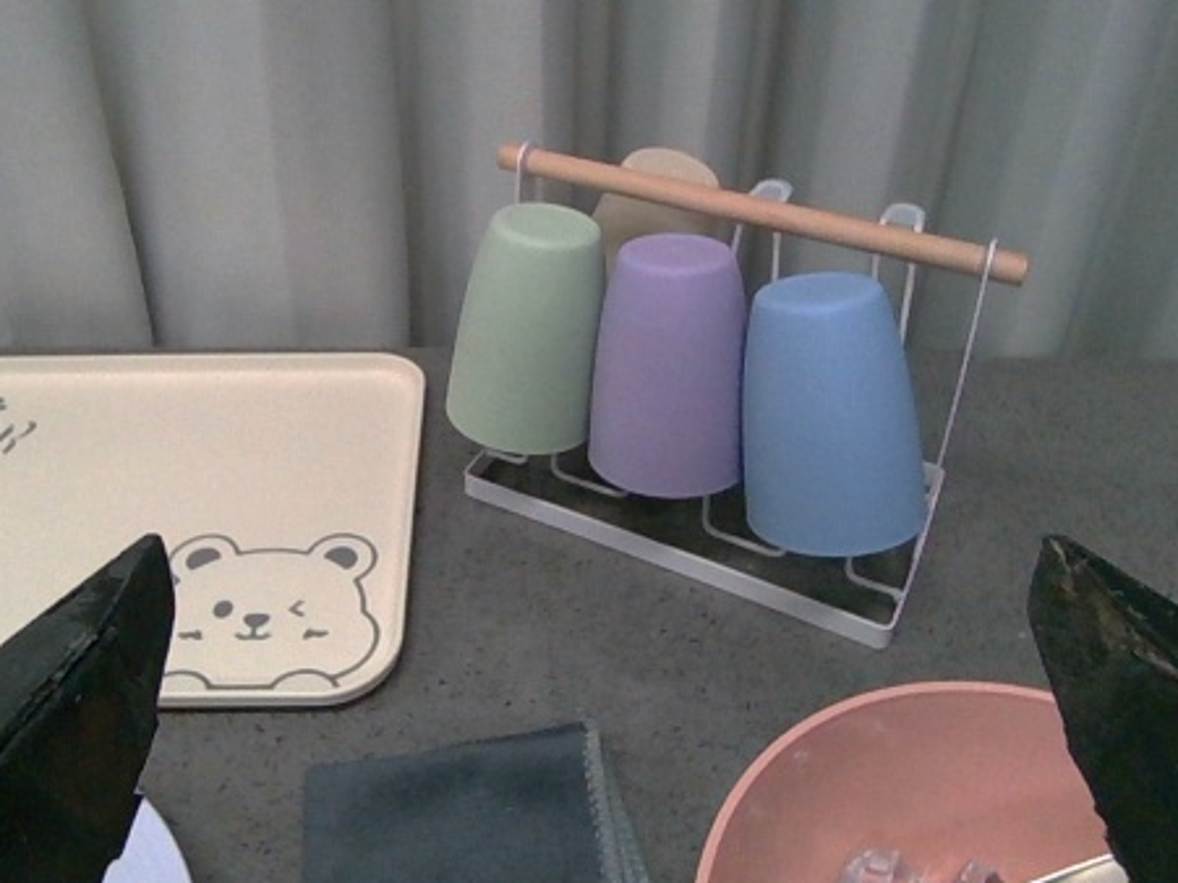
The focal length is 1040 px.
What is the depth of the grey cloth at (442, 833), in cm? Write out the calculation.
True size ≈ 12.1 cm
Opposite edges: (306, 833), (633, 833)
Apparent size = 633 − 306 = 327 px
Depth = focal length × true size ÷ apparent size = 1040 × 12.1 ÷ 327 = 38.5 cm
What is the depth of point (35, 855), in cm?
7.5
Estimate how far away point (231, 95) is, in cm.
61.5
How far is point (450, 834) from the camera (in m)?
0.38
